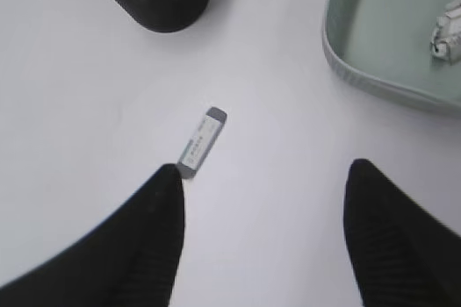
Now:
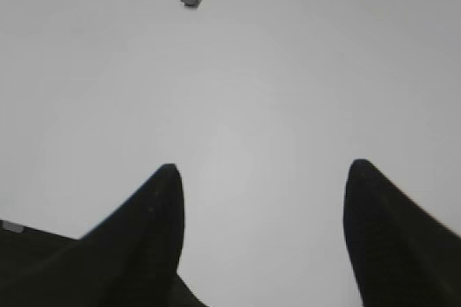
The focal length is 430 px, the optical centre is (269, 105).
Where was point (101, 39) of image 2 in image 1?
[74, 207]
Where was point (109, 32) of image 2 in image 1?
[83, 199]
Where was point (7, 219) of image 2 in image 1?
out of view
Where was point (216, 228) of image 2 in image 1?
out of view
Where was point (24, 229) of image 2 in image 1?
out of view
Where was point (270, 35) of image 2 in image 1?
[280, 239]
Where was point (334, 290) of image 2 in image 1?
out of view
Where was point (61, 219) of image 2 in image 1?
out of view
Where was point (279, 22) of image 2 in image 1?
[294, 222]
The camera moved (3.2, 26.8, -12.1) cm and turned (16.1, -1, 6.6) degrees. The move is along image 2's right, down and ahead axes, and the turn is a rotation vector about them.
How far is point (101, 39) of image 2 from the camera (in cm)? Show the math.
Same point in image 1: (74, 207)
Lens distortion: small
Without the rotation = (74, 207) rotated by (-16.1, 1, -6.6) degrees = (81, 371)
Parallax in y = 371 - 39 = 332 px
Pixels from centre = 371 - 105 = 266 px
Depth = (focal length · move down - pixels from centre · move ahead) / parallax = (430 · 26.8 - 266 · (-12.1)) / 332 = (11524 - (-3218.6)) / 332 = 14742.6 / 332 = 44.4 cm
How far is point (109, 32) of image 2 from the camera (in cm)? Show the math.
Same point in image 1: (83, 199)
Lens distortion: small
Without the rotation = (83, 199) rotated by (-16.1, 1, -6.6) degrees = (91, 360)
Parallax in y = 360 - 32 = 328 px
Pixels from centre = 360 - 105 = 255 px
Depth = (focal length · move down - pixels from centre · move ahead) / parallax = (430 · 26.8 - 255 · (-12.1)) / 328 = (11524 - (-3085.5)) / 328 = 14609.5 / 328 = 44.5 cm
